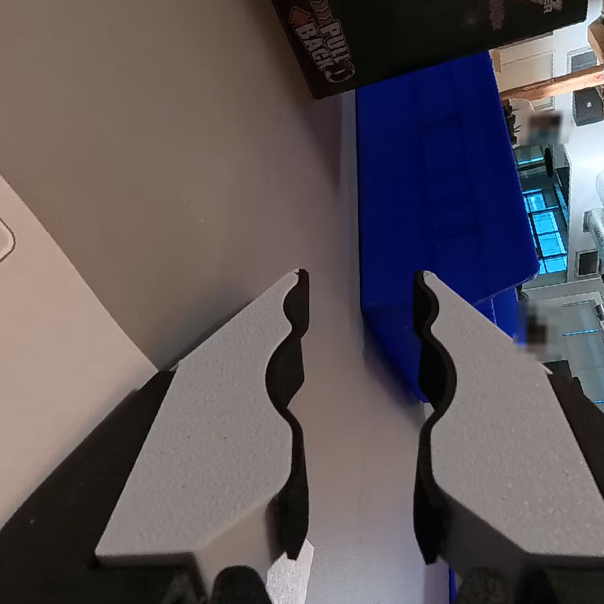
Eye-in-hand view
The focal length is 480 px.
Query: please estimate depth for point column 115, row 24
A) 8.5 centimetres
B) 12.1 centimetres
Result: B)
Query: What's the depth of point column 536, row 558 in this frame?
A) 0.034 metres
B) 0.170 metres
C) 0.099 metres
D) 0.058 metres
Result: D)
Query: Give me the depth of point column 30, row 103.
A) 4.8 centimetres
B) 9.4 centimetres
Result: B)
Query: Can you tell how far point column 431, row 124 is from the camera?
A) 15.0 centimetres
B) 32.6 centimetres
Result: B)
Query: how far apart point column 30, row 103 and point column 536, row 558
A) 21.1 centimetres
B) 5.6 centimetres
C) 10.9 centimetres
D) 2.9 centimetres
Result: C)
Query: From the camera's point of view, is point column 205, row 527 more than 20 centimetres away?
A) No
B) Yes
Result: A)
